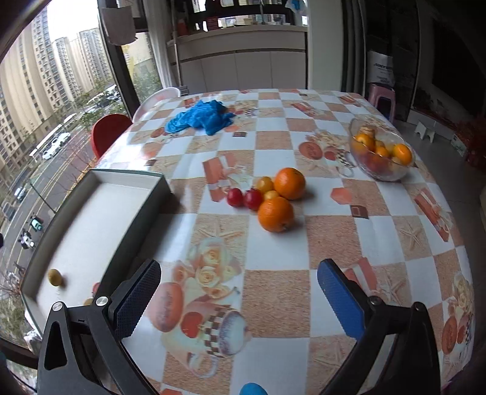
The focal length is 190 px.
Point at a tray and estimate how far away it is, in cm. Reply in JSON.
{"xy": [93, 239], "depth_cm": 21.1}
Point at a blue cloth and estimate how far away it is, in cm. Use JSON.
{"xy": [208, 115], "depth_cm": 35.5}
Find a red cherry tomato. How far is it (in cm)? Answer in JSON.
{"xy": [235, 196], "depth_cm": 21.3}
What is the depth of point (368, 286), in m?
0.141
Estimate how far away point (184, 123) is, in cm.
37.6
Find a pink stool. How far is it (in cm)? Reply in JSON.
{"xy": [383, 104], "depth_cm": 108.5}
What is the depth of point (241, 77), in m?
1.284
